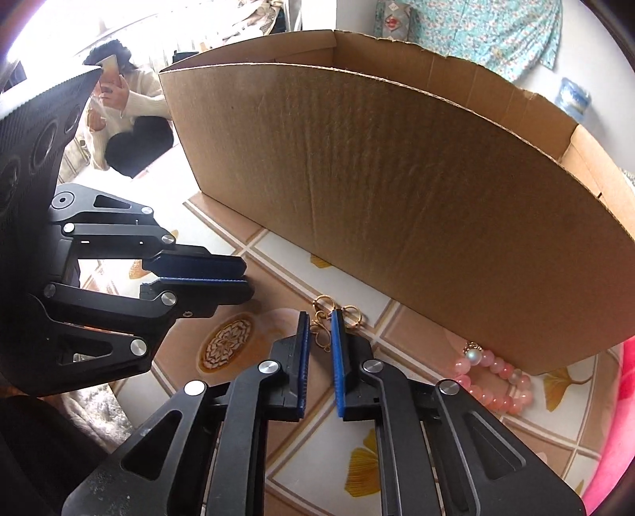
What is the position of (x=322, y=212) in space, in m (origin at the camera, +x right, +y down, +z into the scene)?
(-0.001, -0.023, 0.112)

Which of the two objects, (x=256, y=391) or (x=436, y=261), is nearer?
(x=256, y=391)

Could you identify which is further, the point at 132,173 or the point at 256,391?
the point at 132,173

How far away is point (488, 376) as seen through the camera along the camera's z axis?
105 mm

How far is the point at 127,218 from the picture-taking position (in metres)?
0.100

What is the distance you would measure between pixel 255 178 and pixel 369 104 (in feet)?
0.269

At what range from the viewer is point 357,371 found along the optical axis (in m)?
0.075

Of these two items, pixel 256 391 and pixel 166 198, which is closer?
pixel 256 391

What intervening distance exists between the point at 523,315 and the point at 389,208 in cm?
7.7

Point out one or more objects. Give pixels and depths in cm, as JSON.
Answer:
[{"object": "pearl", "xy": [496, 377], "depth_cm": 10.5}, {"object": "tabletop", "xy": [286, 457], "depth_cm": 8.7}]

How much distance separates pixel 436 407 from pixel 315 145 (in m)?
0.095

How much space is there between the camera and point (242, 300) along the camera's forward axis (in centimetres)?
12.1

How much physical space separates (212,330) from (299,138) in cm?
10.7

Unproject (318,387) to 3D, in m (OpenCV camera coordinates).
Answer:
(-0.003, 0.061, 0.108)

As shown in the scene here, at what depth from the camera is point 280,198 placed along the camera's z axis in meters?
0.123

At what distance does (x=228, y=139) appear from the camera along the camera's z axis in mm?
108

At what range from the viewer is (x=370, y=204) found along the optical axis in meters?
0.090

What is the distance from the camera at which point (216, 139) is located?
112 millimetres
